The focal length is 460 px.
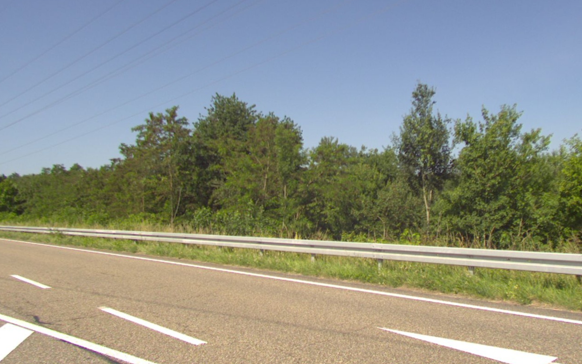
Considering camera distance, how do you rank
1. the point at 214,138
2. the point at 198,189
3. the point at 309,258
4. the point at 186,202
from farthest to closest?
the point at 186,202 > the point at 198,189 > the point at 214,138 > the point at 309,258

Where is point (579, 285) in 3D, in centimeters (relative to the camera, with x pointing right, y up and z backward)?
(438, -152, -670)

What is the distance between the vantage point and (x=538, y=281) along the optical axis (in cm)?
762

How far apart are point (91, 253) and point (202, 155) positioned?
64.8 feet

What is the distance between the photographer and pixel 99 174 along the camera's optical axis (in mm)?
44910

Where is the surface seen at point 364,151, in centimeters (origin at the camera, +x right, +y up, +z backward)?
(657, 265, -4058)

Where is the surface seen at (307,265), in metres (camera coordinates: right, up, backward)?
(0.39, -1.91, -10.77)

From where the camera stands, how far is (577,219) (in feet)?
54.2

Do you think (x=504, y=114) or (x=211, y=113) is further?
(x=211, y=113)

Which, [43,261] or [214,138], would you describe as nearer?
[43,261]

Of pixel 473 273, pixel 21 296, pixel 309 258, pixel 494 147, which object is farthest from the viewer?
pixel 494 147

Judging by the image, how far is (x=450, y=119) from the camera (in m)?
15.9

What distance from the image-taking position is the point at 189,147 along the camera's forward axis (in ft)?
115

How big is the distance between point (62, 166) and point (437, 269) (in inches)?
2310

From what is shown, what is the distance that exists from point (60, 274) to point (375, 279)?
800cm

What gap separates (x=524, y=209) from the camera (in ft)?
48.6

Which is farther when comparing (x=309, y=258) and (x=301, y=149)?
(x=301, y=149)

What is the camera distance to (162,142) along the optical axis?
3440cm

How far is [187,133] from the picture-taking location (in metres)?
34.3

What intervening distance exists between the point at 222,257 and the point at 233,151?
21437 mm

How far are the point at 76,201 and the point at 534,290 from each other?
46694 millimetres

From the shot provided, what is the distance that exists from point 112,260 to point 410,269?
10616 millimetres

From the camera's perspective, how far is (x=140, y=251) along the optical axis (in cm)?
1710
